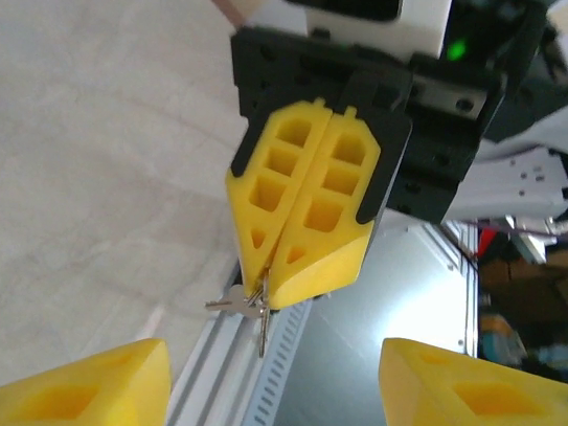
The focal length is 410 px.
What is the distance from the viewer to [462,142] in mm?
153

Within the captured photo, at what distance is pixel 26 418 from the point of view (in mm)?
63

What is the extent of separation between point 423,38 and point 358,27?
0.91 inches

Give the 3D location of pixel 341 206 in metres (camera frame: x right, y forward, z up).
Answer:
(0.017, 0.125, 0.002)

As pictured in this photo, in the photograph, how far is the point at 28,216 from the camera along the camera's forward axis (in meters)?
0.347

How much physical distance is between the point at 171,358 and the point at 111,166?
0.660ft

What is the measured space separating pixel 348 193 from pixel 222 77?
19.34 inches

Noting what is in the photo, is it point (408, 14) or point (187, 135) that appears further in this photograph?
point (187, 135)

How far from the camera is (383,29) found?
0.146 meters

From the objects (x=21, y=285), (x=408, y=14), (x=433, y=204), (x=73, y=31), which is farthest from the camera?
(x=73, y=31)

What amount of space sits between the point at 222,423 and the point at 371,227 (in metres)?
0.367

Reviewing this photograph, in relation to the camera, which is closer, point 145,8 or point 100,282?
point 100,282

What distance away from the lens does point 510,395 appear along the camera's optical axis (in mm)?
70

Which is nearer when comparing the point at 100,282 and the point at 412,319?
the point at 100,282

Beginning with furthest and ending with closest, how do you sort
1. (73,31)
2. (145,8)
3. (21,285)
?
(145,8) > (73,31) > (21,285)

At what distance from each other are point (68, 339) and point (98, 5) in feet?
1.216

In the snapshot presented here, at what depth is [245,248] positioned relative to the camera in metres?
0.126

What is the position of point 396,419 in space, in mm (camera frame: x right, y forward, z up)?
(23, 84, -42)

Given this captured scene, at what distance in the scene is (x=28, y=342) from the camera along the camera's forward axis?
1.047ft

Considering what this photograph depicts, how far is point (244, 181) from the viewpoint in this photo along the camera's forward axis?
0.131 m

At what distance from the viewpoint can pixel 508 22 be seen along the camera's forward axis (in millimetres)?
188

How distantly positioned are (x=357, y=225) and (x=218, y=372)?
1.173 feet

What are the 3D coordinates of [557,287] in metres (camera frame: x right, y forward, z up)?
(1.773, 2.708, -0.482)
